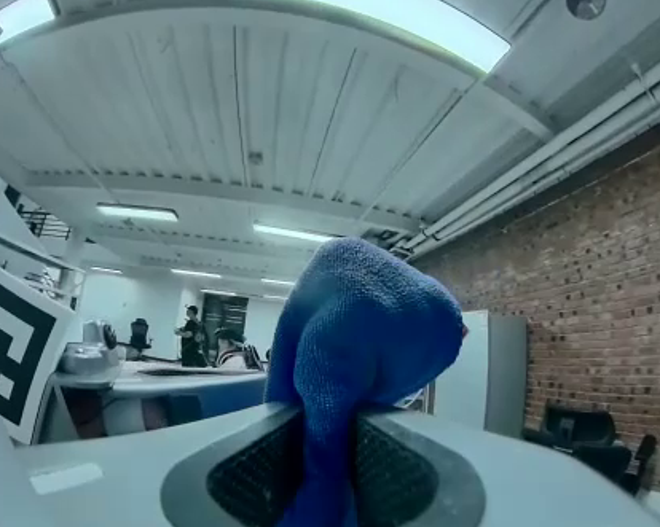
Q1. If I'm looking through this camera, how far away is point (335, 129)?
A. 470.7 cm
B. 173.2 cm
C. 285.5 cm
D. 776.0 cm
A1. B. 173.2 cm

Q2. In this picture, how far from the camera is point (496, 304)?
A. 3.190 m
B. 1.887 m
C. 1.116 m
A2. B. 1.887 m

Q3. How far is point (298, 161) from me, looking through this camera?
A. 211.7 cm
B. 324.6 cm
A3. A. 211.7 cm

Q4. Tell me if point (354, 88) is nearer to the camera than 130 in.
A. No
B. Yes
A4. B. Yes

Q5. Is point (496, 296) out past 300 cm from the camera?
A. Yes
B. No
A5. B. No

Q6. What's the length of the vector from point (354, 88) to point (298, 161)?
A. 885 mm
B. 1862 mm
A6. A. 885 mm

